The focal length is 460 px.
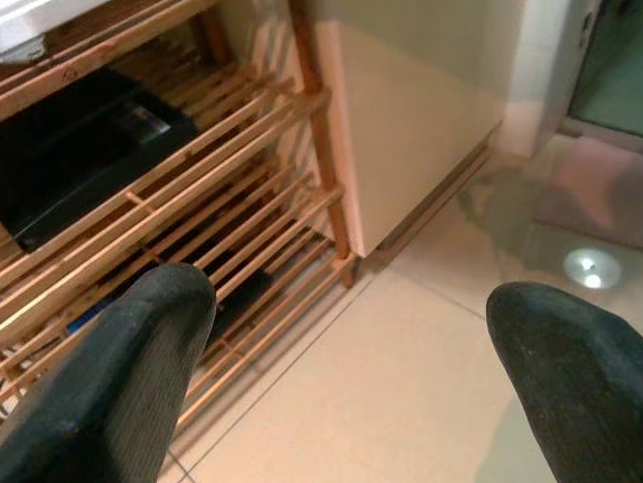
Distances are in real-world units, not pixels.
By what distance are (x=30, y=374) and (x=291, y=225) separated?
1.544 feet

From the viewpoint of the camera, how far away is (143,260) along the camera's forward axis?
2.013 feet

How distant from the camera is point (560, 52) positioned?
95.1 centimetres

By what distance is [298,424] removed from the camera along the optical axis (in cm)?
77.8

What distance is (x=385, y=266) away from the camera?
3.131 feet

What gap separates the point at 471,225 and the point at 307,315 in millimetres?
408

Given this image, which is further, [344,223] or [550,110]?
[550,110]

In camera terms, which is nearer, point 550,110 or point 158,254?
point 158,254

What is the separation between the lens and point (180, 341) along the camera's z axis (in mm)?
81

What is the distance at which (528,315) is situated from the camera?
0.084 metres

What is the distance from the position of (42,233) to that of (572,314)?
53.3 centimetres

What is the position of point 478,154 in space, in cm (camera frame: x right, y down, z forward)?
(39.3, -21.6, 113.1)

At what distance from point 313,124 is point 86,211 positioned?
35.0 cm

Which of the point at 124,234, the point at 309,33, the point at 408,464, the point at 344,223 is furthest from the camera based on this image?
the point at 344,223

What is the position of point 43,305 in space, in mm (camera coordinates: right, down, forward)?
(-278, 64, 442)

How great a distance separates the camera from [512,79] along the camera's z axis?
1.035 meters

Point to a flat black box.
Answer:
(67, 150)

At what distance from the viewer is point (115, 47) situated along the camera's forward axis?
0.383 m
